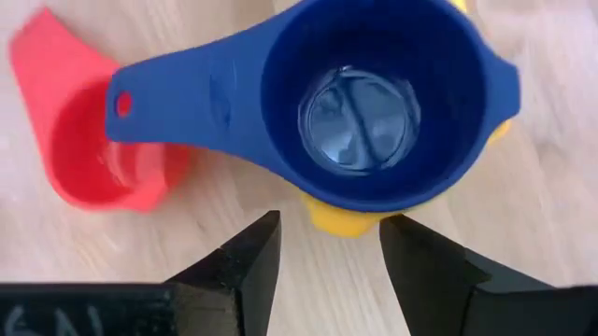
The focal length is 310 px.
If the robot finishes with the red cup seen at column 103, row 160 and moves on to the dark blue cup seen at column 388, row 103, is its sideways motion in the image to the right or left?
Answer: right
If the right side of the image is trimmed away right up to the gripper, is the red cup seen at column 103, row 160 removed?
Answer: no
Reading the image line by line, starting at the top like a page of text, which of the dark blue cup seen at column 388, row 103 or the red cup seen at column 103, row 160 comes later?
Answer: the red cup
